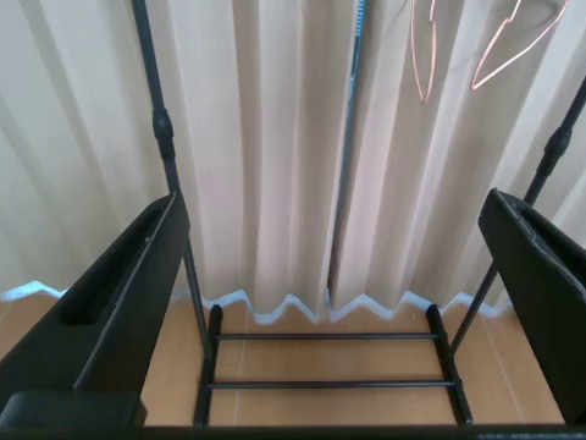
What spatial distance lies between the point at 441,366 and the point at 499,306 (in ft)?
1.117

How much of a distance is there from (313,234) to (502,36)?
26.62 inches

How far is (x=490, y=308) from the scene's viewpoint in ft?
4.708

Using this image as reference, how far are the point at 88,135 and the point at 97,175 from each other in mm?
136

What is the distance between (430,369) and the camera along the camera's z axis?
127.3 centimetres

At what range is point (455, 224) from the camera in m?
1.175

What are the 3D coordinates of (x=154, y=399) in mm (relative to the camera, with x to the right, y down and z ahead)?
(-411, 531, 1200)

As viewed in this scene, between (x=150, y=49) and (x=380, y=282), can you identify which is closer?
(x=150, y=49)

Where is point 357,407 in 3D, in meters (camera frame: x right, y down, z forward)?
(0.189, 0.556, 1.184)

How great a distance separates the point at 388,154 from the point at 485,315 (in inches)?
31.28

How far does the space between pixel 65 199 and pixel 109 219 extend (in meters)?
0.129

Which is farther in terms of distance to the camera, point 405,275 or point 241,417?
point 405,275

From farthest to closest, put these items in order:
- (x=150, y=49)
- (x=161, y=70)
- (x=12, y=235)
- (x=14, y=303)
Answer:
1. (x=14, y=303)
2. (x=12, y=235)
3. (x=161, y=70)
4. (x=150, y=49)

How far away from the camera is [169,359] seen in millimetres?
1300

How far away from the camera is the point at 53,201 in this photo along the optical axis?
117.9cm

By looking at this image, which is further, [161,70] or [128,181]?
[128,181]

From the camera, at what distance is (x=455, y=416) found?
45.47 inches

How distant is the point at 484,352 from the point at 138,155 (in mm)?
1235

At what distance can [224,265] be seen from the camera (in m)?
1.308

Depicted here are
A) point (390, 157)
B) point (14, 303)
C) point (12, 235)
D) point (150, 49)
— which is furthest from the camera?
point (14, 303)

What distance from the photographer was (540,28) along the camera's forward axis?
0.780 meters

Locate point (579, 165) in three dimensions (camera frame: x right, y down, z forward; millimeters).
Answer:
(734, -140, 1001)

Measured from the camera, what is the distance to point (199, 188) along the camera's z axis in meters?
1.076
